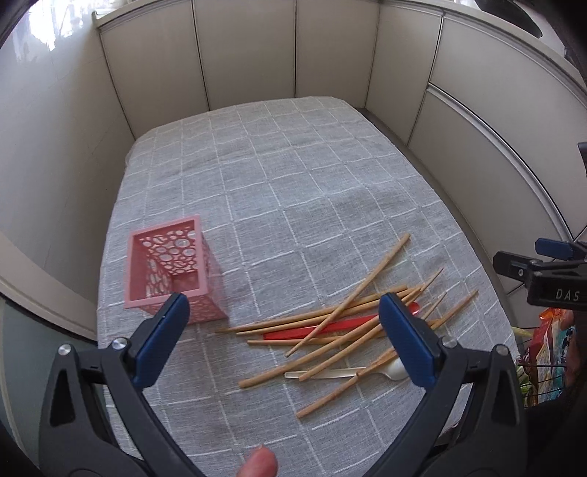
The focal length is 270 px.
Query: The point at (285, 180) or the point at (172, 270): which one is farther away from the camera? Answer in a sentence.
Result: As for the point at (285, 180) and the point at (172, 270), the farther away is the point at (285, 180).
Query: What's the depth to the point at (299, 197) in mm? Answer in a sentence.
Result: In camera coordinates, the point at (299, 197) has a depth of 330 millimeters.
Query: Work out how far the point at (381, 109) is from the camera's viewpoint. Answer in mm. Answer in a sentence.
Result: Looking through the camera, the point at (381, 109) is about 878 millimeters away.
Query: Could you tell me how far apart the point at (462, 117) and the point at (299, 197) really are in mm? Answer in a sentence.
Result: distance from the point at (462, 117) to the point at (299, 197) is roughly 634 millimeters
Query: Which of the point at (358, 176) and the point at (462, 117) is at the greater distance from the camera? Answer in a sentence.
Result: As for the point at (358, 176) and the point at (462, 117), the farther away is the point at (462, 117).
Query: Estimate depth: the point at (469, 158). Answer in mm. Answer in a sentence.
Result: The camera depth at the point at (469, 158) is 512 millimeters.
